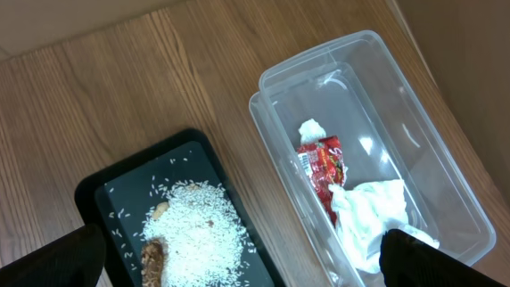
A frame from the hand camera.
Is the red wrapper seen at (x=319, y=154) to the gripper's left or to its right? right
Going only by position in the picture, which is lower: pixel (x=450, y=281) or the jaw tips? pixel (x=450, y=281)
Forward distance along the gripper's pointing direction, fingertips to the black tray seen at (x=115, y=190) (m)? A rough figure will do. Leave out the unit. 0.26
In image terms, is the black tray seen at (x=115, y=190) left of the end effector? yes
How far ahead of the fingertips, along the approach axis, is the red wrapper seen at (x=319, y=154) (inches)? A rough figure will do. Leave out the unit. 11
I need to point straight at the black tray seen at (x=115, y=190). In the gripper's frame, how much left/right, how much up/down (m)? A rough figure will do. 0.18 to the left, then 0.17 down
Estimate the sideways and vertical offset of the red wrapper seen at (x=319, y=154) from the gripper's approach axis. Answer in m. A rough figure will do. 0.11 to the right, then 0.13 down
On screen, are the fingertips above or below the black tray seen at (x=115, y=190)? below
